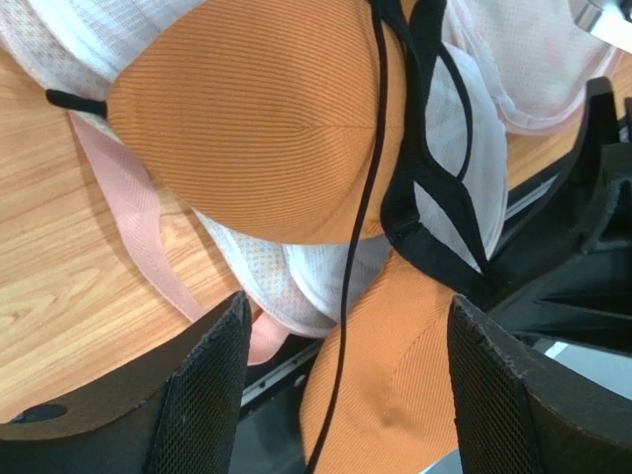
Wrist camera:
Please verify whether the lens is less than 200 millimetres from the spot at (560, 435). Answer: yes
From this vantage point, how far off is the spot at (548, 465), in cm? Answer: 7.1
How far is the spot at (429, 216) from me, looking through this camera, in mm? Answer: 312
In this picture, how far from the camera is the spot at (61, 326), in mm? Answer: 246
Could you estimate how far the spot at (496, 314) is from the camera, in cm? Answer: 27.7
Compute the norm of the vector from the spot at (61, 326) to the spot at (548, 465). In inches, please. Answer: 8.7
